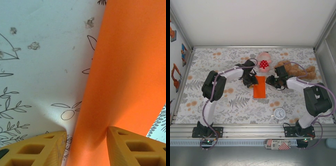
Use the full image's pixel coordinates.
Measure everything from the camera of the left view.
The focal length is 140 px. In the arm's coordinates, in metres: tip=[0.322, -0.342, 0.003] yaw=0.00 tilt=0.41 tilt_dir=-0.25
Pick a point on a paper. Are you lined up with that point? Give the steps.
Paper: pixel (138, 69)
Spot straight below the gripper: (84, 133)
Offset right in the image ≈ 0.033 m
Offset up in the image ≈ 0.043 m
Image right, in the arm's axes = (cos(yaw), sin(yaw)) = (cos(0.00), sin(0.00)) = (1.000, 0.000)
Image up, in the arm's axes = (-sin(yaw), cos(yaw)) = (0.000, 1.000)
Move = offset right × image right + offset up × image up = 0.033 × (1.000, 0.000) + 0.043 × (0.000, 1.000) = (0.033, 0.043) m
Goal = tip + move = (0.322, -0.342) + (0.033, 0.043) = (0.355, -0.299) m
Distance to move = √(0.033² + 0.043²) = 0.054 m
Lined up (within 0.02 m)? 0.054 ≥ 0.02, so no
